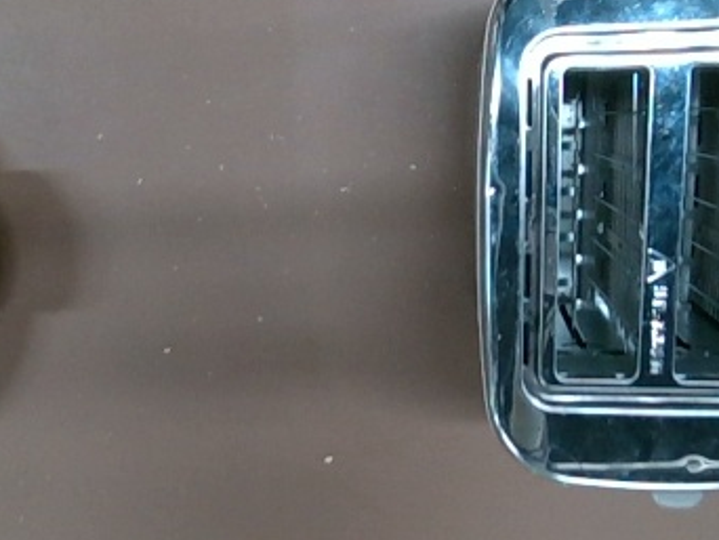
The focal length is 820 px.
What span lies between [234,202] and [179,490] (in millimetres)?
223

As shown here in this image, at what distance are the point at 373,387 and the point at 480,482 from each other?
3.99 inches

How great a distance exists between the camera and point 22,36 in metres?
0.556

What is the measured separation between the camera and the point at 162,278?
0.576 meters

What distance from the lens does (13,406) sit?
0.613m

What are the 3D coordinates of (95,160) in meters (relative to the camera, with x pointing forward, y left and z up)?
(0.566, 0.186, 0.077)

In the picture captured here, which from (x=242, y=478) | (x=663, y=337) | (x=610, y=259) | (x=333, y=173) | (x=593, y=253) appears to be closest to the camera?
(x=663, y=337)

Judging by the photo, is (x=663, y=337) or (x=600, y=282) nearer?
(x=663, y=337)

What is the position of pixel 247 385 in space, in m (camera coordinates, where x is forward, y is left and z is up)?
(0.584, 0.081, -0.083)

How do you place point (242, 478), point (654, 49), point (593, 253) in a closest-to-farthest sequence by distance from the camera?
point (654, 49)
point (593, 253)
point (242, 478)

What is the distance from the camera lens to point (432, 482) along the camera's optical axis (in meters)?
0.581

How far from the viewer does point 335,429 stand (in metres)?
0.582

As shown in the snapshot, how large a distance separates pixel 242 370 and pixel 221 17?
244 millimetres

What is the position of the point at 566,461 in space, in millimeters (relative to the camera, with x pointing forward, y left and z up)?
(379, -96, -89)

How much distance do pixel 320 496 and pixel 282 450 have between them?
0.044 metres

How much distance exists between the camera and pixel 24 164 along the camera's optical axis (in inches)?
22.61

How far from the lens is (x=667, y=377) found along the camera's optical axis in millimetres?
367

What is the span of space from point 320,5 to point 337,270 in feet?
0.573

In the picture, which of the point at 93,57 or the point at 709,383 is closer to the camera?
the point at 709,383

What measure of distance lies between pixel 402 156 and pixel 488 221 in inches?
7.30

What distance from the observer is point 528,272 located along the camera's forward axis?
1.196 feet

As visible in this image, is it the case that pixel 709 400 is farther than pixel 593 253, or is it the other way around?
pixel 593 253

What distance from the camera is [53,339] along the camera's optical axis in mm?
598
